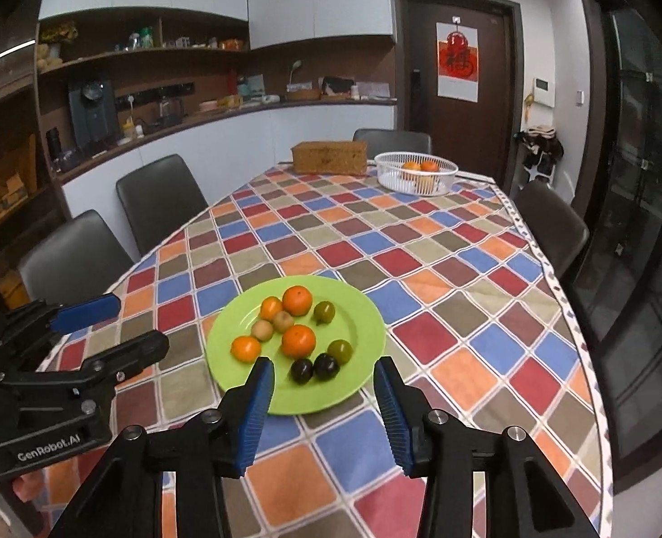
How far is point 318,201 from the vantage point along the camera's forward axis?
0.718 m

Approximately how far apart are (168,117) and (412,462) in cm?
183.7

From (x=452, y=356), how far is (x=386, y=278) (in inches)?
6.79

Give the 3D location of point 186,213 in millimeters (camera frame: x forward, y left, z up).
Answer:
(1077, 621, 250)

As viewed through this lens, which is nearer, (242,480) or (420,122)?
(242,480)

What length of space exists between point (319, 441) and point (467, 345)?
0.727 feet

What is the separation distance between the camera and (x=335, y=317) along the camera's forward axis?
1.207 ft

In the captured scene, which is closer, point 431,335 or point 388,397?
point 388,397

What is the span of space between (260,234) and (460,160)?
211.8 centimetres

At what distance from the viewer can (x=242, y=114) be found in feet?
4.979

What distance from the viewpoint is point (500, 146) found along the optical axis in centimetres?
185.8

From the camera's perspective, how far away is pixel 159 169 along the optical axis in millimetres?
969

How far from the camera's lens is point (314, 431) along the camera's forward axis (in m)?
0.244

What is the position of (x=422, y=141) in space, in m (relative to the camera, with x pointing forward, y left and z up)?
(1.129, -0.418, 0.587)

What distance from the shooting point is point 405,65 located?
165.6 cm

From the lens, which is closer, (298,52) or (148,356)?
(148,356)

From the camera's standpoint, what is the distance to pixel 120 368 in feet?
0.324
